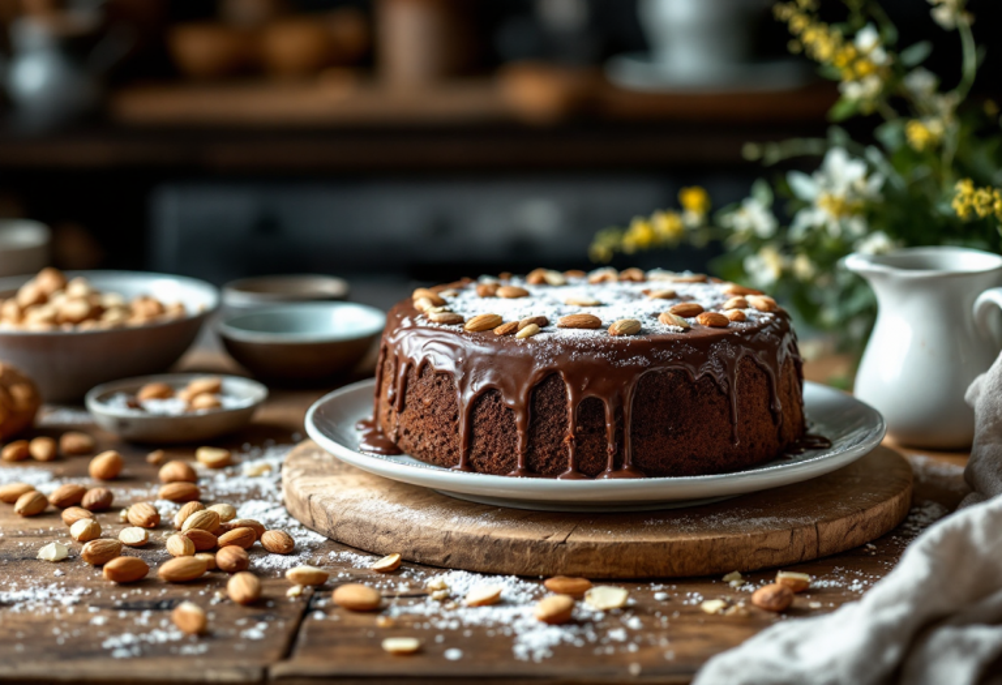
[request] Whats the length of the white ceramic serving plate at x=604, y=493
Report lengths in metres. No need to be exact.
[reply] 0.25 metres
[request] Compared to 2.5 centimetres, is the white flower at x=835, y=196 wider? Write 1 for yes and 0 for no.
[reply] 1
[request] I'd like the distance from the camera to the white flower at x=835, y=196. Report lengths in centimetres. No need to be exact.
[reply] 102 centimetres
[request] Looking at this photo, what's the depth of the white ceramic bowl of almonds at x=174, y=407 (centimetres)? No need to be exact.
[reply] 98 centimetres
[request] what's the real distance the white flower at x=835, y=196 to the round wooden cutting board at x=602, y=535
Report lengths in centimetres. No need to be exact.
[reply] 35 centimetres
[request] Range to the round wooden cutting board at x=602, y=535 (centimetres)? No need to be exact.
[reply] 75 centimetres
